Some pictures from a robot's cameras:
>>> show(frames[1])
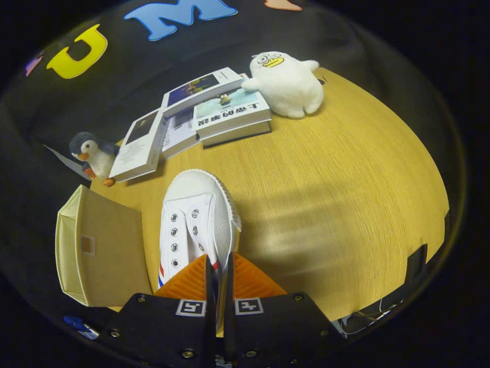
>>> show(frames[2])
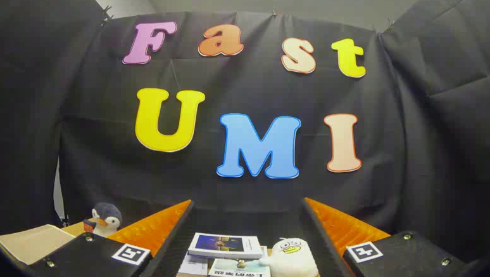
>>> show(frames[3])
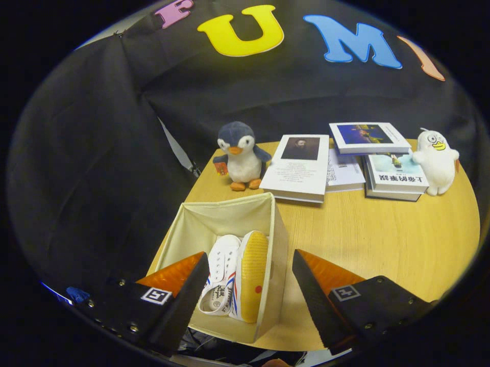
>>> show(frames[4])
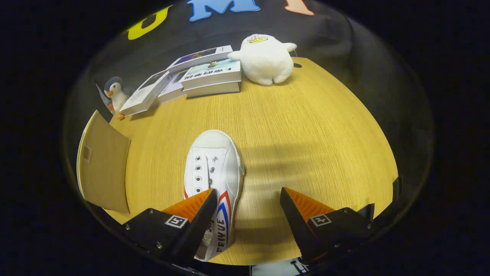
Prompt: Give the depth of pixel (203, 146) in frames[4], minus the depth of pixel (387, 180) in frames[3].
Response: -11.0 cm

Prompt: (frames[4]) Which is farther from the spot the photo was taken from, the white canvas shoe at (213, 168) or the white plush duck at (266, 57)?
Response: the white plush duck

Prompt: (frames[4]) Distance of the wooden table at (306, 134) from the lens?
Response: 22.3 cm

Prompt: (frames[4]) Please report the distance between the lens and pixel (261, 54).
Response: 23.8 cm

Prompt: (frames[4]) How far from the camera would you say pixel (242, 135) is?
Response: 23.4 cm

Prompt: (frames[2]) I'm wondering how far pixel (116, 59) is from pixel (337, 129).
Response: 128.5 cm

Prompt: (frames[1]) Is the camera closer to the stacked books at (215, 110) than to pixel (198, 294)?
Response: no

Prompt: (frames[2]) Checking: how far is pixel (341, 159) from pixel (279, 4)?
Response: 221.0 cm

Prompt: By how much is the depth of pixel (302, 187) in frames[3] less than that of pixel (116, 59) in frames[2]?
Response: 59.8 cm

